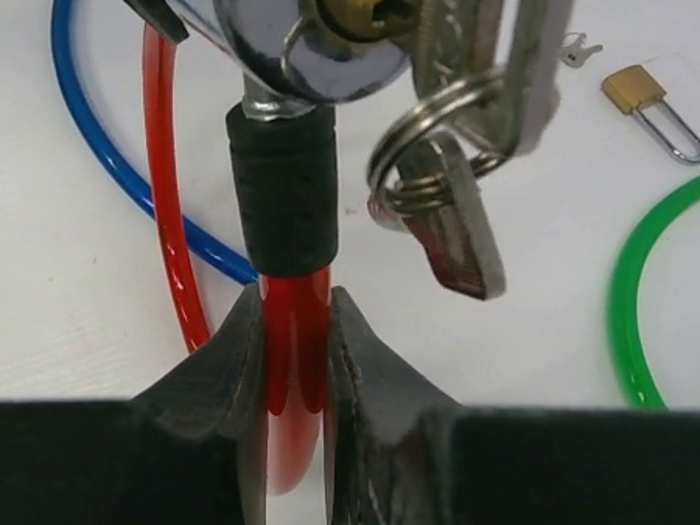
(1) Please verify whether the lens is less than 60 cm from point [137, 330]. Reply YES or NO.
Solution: YES.
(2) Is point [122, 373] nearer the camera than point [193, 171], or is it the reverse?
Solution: Point [122, 373].
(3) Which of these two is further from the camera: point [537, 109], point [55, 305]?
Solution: Point [55, 305].
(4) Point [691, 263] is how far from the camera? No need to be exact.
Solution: 34 cm.
